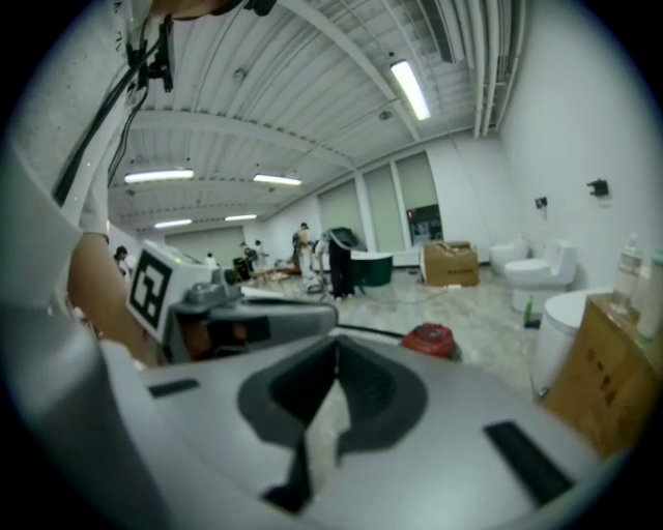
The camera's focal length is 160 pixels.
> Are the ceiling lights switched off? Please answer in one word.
No
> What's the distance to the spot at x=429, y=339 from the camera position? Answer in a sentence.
In this image, the depth of the spot at x=429, y=339 is roughly 1.9 feet.
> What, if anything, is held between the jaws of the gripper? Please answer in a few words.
A thin, pale, pointed object
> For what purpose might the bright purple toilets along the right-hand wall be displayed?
The toilets along the right-hand wall are white, not purple, and their purpose there is not evident.
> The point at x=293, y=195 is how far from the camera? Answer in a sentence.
The point at x=293, y=195 is at a depth of 17.3 feet.
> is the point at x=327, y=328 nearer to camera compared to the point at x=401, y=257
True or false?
true
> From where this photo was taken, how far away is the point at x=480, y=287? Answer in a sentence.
From the viewpoint of this photo, the point at x=480, y=287 is 5.5 feet away.
